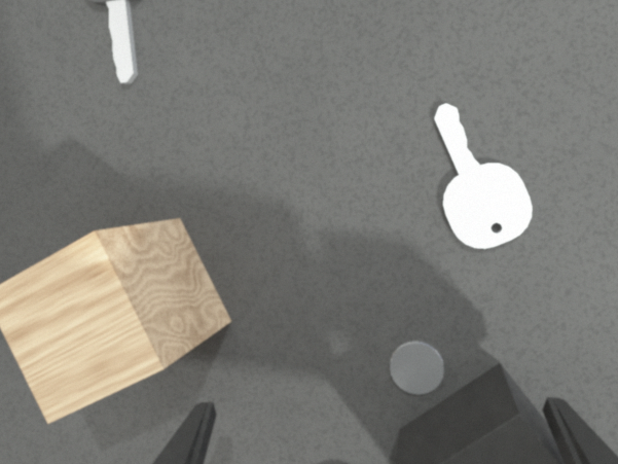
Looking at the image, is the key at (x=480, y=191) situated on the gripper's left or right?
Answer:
right
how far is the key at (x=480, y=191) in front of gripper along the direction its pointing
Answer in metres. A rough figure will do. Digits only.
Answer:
0.05
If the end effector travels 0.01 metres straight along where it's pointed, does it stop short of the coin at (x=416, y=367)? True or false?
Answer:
True
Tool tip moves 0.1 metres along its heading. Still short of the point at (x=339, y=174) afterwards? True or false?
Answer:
False
